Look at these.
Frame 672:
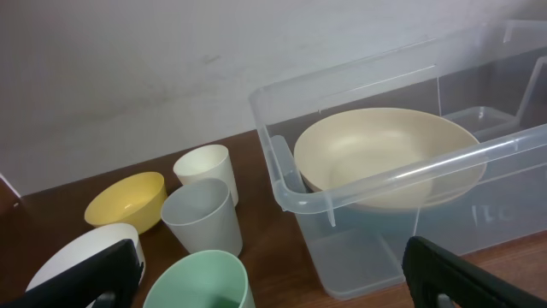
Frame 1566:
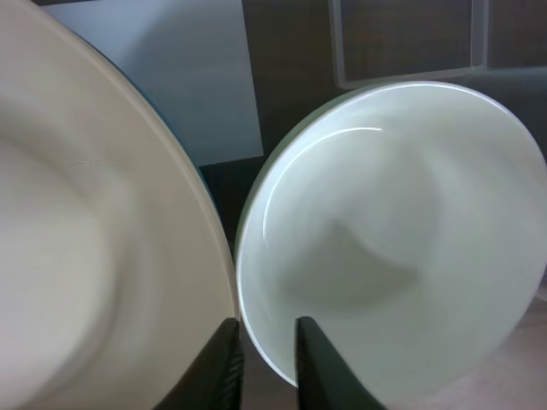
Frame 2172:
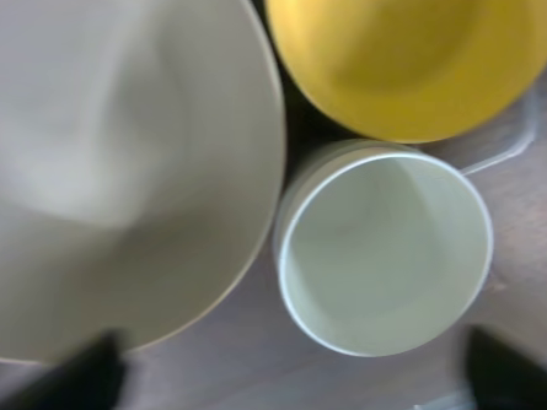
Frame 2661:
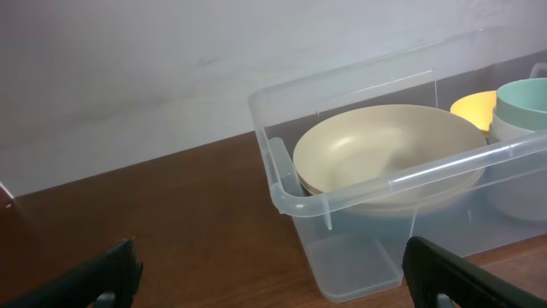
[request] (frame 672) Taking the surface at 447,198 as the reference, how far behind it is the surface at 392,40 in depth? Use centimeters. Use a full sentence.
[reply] Relative to the surface at 447,198, the surface at 392,40 is further back by 37.9 centimeters.
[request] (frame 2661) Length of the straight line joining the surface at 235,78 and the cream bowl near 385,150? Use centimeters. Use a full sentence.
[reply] The distance of the surface at 235,78 from the cream bowl near 385,150 is about 33.3 centimeters.
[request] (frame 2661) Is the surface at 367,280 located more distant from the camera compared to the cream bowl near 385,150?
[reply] no
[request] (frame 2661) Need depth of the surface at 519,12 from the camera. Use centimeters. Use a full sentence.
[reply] The distance between the camera and the surface at 519,12 comes out to 59.5 centimeters.
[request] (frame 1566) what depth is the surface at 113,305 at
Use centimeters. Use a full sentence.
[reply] The camera sees the surface at 113,305 at a depth of 14.6 centimeters.
